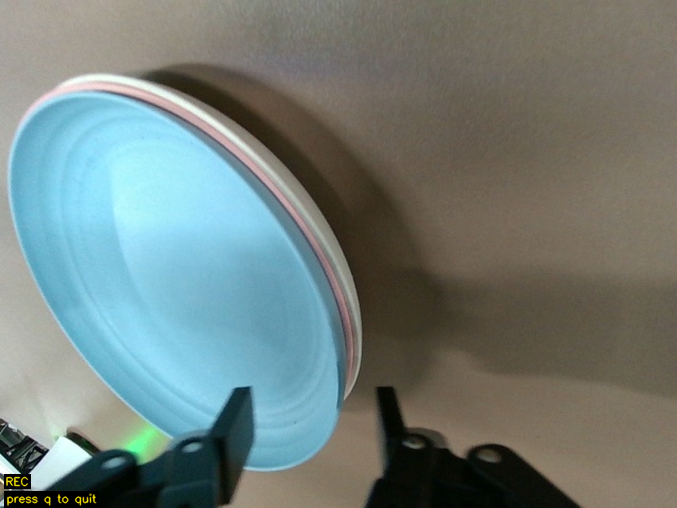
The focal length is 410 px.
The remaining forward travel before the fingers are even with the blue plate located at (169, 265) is 2.6 in.
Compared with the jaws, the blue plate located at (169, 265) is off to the left.
